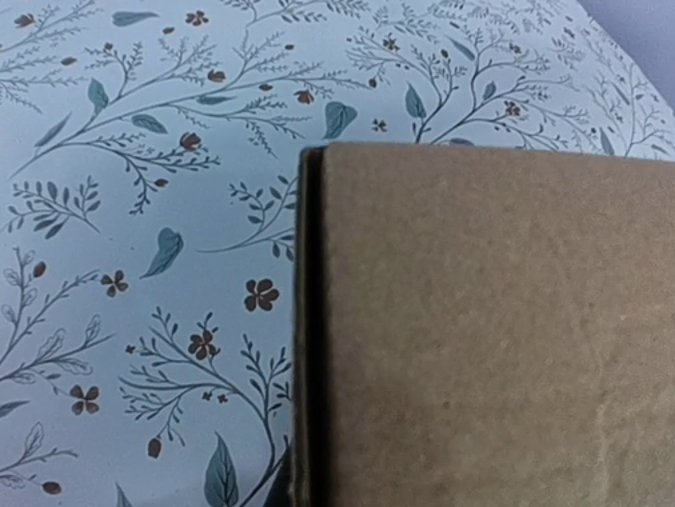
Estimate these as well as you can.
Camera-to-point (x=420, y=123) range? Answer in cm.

28.5 centimeters.

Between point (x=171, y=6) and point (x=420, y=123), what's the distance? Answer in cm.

19.3 centimeters.

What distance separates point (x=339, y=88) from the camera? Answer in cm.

27.9 centimeters.

